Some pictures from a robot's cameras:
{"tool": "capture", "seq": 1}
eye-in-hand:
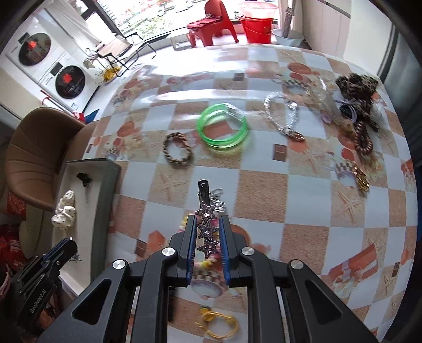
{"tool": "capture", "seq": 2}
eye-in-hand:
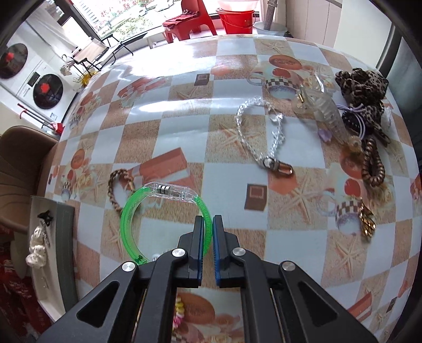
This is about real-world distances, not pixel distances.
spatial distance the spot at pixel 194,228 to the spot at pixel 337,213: 144 millimeters
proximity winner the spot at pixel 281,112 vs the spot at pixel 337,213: The spot at pixel 337,213
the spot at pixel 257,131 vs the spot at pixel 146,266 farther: The spot at pixel 257,131
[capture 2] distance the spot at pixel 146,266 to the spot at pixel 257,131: 162 millimeters
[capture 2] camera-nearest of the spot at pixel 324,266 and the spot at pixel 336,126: The spot at pixel 324,266
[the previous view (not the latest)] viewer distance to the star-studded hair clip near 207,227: 127 millimeters
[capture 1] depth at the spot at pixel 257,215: 192 millimeters
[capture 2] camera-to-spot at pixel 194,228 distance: 101 millimeters
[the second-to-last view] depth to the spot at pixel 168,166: 250 millimeters
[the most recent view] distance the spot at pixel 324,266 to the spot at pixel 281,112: 176 millimeters
